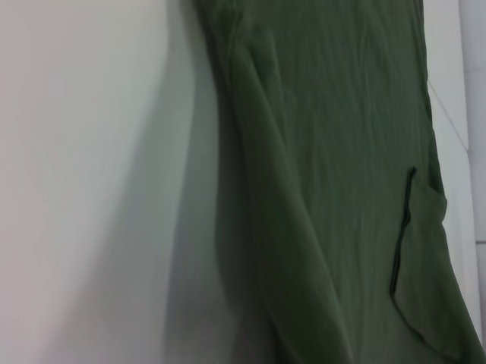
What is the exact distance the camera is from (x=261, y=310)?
265 millimetres

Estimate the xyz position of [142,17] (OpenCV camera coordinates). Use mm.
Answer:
(-42, -74, 205)

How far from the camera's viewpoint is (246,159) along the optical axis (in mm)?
262

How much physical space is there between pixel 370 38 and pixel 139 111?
13.73 inches

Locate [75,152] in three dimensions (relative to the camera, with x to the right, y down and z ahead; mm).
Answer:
(-59, -12, 169)

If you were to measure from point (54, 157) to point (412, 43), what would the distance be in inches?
22.46

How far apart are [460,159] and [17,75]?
34.25 inches

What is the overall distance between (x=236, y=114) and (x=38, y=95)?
12.0 centimetres

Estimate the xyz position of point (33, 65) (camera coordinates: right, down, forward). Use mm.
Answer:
(-69, -41, 159)

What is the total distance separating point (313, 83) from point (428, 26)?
0.481 m

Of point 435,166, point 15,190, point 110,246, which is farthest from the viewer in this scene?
point 435,166

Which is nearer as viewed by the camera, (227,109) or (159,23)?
(159,23)

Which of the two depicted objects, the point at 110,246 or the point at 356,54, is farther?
the point at 356,54

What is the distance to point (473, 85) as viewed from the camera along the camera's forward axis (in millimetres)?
1000

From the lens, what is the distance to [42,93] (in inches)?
6.31

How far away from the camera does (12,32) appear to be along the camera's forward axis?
15.4cm

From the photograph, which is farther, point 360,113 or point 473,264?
point 473,264

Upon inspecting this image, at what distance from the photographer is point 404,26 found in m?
0.595

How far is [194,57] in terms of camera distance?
9.19 inches

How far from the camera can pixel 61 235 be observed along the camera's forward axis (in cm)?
16.4

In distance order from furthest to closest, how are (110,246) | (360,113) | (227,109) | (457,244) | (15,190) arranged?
(457,244)
(360,113)
(227,109)
(110,246)
(15,190)

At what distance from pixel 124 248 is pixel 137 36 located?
0.091 m

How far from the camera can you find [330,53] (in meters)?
0.384
